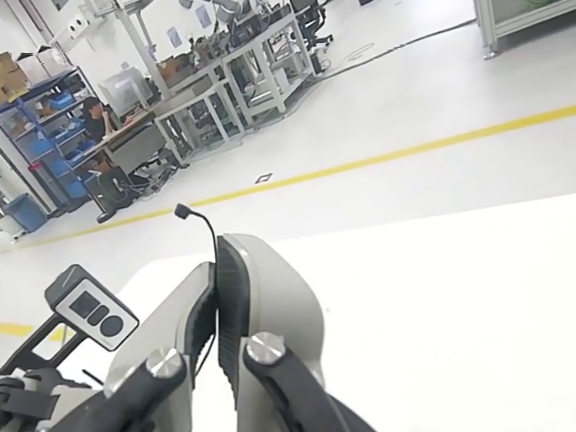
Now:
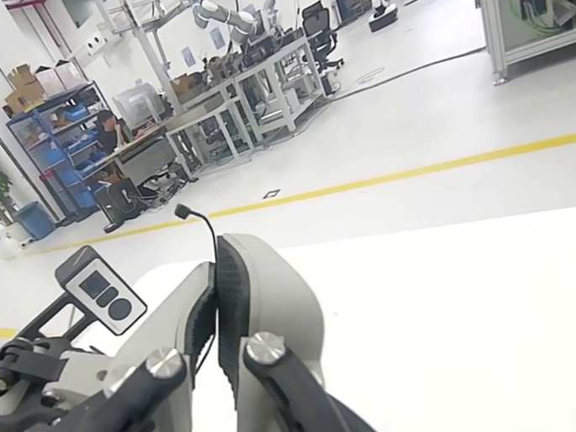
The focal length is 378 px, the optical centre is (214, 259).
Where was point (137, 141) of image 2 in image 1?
[126, 128]
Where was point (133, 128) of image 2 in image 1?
[121, 114]
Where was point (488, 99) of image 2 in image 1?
[479, 74]
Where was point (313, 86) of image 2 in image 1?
[302, 64]
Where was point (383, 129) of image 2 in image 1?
[375, 108]
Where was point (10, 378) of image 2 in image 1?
[2, 418]
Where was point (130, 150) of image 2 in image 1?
[119, 137]
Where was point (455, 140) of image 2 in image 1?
[446, 117]
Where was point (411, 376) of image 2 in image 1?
[404, 372]
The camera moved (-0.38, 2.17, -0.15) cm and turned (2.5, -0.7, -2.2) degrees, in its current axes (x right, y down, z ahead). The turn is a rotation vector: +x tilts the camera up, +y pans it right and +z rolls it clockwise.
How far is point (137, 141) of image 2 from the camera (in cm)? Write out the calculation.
In image 1: (126, 128)
Lens distortion: small
Corrected for the turn = (126, 128) rotated by (-2.5, 0.7, 2.2) degrees = (137, 143)
Shift in y = 143 − 141 = 2 px, too small to triangulate
Estimated depth ≈ 393.1 cm
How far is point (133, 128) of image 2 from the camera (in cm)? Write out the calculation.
In image 1: (121, 114)
Lens distortion: small
Corrected for the turn = (121, 114) rotated by (-2.5, 0.7, 2.2) degrees = (133, 130)
Shift in y = 130 − 128 = 2 px, too small to triangulate
Estimated depth ≈ 420.1 cm
